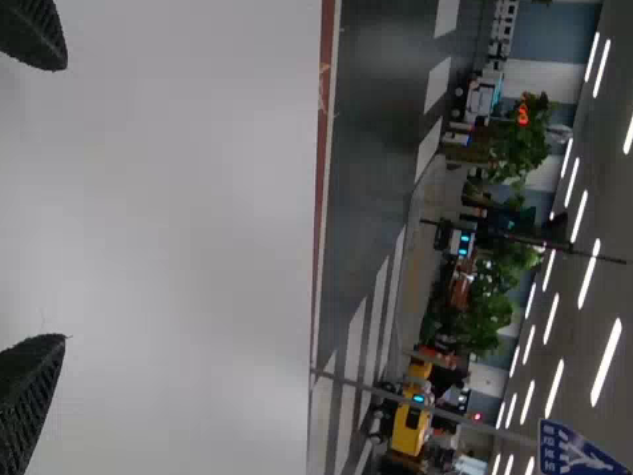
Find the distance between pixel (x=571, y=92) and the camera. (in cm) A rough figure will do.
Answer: It's about 1058 centimetres away.
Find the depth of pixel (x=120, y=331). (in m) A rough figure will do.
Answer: Looks like 0.32 metres.
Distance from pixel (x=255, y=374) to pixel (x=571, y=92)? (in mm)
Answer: approx 11647 millimetres
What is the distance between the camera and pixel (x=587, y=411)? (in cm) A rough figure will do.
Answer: Depth: 669 centimetres.
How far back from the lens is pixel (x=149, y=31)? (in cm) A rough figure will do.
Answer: Depth: 28 centimetres.
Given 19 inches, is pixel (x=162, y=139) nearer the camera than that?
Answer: yes
